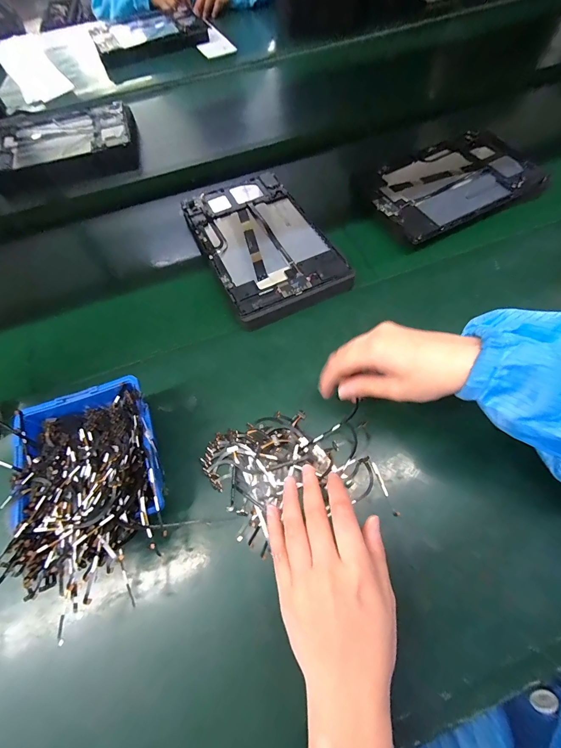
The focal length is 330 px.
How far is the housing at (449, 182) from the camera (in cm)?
49.1
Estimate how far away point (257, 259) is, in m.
0.442
